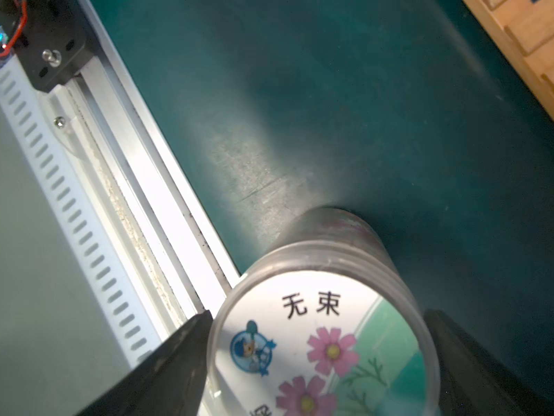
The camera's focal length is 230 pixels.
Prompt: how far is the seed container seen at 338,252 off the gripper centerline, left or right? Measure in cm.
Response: 0.9 cm right

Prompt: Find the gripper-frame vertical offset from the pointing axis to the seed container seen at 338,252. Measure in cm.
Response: 3.1 cm up

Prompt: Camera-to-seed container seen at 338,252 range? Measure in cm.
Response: Roughly 8.8 cm

